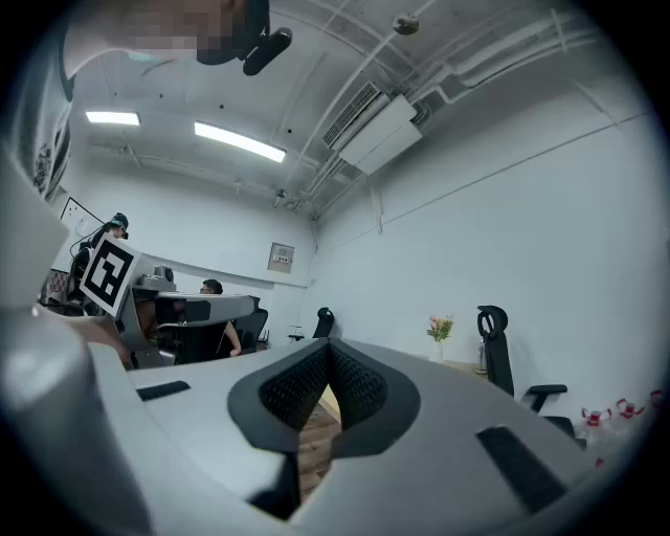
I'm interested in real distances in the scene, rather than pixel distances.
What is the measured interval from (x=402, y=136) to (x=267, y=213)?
8.777 feet

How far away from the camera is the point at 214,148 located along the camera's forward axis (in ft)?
6.22

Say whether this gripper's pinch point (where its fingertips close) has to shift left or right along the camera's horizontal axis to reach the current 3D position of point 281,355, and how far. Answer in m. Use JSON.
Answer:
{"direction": "left", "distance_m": 0.022}

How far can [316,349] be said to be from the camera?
3.64 inches

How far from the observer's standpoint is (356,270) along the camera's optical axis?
2110 millimetres

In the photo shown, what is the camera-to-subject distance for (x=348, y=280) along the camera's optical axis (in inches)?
87.58

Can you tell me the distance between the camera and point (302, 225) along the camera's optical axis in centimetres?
336.3

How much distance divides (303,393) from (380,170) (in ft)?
8.67

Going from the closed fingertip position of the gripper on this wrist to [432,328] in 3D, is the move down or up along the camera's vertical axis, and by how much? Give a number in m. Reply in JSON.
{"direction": "down", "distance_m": 0.311}

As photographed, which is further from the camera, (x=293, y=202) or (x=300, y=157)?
(x=293, y=202)

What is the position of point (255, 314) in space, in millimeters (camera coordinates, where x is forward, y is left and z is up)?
(1610, 855, -584)

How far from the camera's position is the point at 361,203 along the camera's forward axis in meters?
2.32

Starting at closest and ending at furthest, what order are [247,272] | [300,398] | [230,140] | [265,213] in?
[300,398] → [230,140] → [247,272] → [265,213]

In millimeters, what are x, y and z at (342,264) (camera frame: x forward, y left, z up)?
(2420, -160, -30)

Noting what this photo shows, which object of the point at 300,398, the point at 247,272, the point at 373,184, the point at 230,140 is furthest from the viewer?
the point at 247,272

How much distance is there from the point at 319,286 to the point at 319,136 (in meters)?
2.49

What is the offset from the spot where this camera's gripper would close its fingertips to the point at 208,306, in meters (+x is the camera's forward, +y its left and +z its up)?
(0.022, 0.114, 0.010)

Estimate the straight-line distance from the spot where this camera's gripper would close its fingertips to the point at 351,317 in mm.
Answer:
2014

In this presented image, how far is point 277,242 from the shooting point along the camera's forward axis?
9.884 ft

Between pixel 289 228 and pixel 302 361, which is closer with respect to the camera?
pixel 302 361

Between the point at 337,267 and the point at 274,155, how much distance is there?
72.75 inches

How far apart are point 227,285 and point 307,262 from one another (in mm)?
1594

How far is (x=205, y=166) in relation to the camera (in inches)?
80.06

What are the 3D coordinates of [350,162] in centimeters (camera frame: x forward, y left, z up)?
(181.7, -22.8, 128.0)

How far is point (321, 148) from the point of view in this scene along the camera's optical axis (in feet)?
7.05

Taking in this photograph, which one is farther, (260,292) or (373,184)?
(260,292)

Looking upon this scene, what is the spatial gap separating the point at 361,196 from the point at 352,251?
2.979 feet
